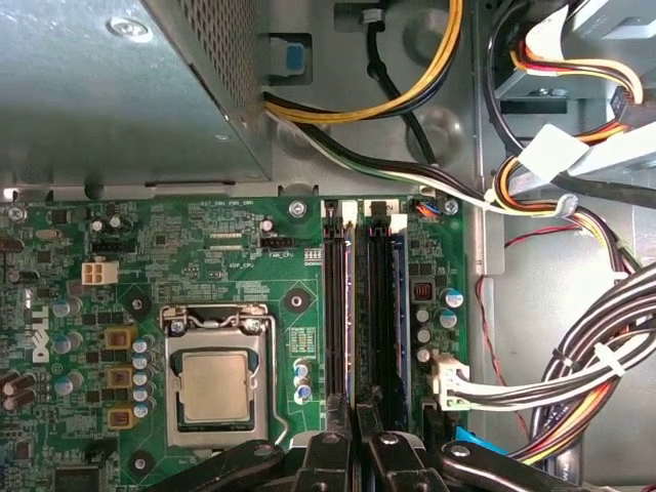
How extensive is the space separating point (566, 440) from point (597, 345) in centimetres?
3.5

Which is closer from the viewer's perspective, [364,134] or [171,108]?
[171,108]

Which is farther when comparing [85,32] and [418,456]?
[418,456]

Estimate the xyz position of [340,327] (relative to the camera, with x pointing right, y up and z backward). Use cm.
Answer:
(0.7, -3.5, -18.7)

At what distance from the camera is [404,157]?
20.4cm

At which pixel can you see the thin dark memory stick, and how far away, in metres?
[390, 308], 0.179 metres

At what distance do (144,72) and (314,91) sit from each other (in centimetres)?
13.6

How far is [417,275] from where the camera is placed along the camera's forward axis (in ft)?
0.630

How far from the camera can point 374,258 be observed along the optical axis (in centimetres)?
18.3

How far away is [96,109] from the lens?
3.90 inches

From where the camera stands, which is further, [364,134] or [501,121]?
[364,134]

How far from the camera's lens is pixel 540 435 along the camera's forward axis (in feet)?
0.475

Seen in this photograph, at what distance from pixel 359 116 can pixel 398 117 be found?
5.2 centimetres

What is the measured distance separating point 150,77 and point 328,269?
0.121 meters

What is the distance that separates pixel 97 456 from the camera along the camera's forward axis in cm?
18.8

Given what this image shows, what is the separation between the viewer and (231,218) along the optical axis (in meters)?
0.193

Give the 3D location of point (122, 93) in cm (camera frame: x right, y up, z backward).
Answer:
(-4.6, 3.5, -9.0)

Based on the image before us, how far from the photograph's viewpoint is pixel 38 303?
19.0cm
